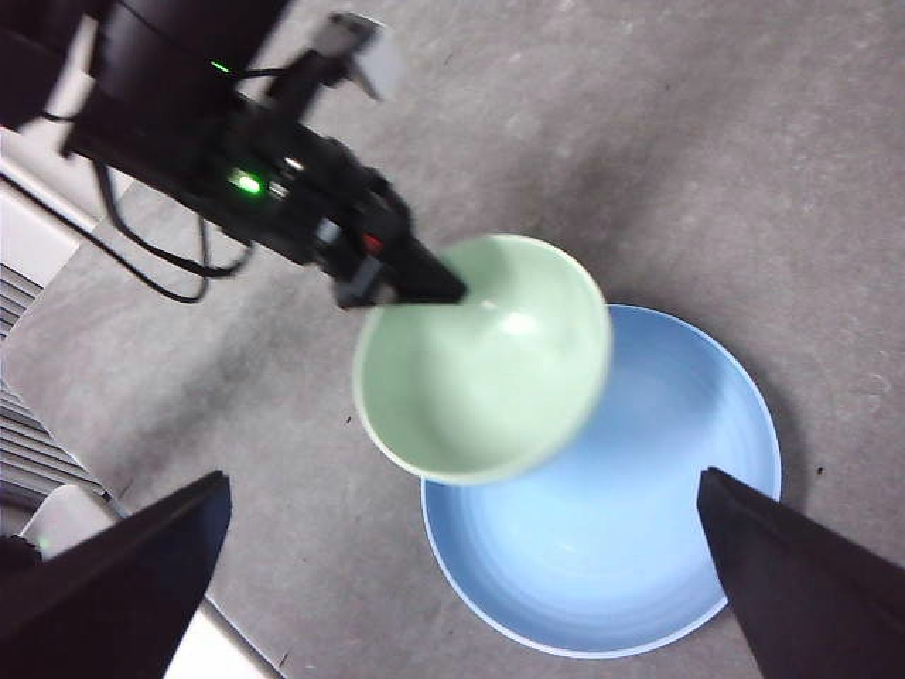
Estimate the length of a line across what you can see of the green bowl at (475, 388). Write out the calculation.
Physical size ≈ 14.2 cm
Opposite edges: (382, 450), (589, 276)
Size in pixels = √((589 − 382)² + (450 − 276)²) = 270 px
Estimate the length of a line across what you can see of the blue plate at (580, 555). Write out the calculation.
Physical size ≈ 18.8 cm
Opposite edges: (489, 623), (750, 378)
Size in pixels = √((750 − 489)² + (623 − 378)²) = 358 px
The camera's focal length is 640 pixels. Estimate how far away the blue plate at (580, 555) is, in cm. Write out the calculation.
Distance from the camera = focal length × physical size / size in pixels = 640 × 18.8 / 358 = 33.6 cm
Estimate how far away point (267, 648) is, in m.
0.406
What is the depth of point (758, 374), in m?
0.366
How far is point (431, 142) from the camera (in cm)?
58.4
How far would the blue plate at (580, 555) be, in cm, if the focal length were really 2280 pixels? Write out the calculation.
Distance from the camera = focal length × physical size / size in pixels = 2280 × 18.8 / 358 = 119.7 cm
